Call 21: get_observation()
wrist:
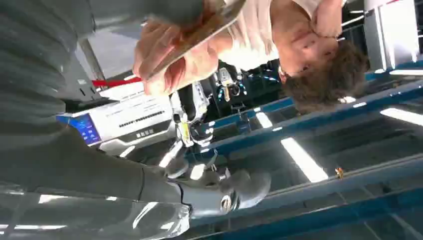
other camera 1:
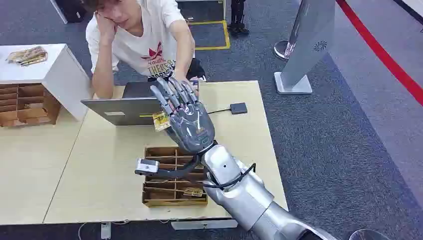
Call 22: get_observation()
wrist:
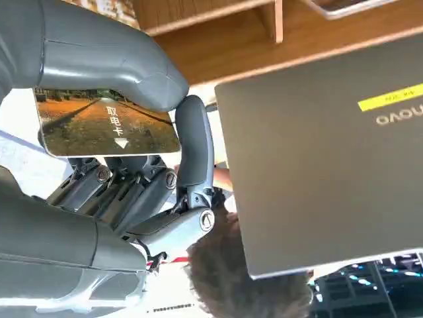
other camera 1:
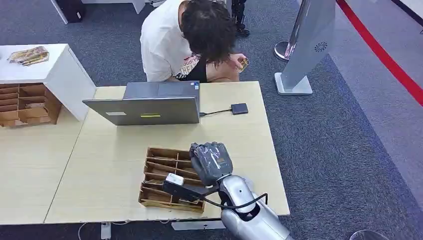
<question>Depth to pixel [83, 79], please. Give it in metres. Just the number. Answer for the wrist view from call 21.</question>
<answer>1.22</answer>
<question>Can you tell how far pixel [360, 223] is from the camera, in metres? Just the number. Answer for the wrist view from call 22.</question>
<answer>0.24</answer>
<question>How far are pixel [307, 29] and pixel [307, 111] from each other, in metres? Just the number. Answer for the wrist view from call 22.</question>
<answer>0.15</answer>
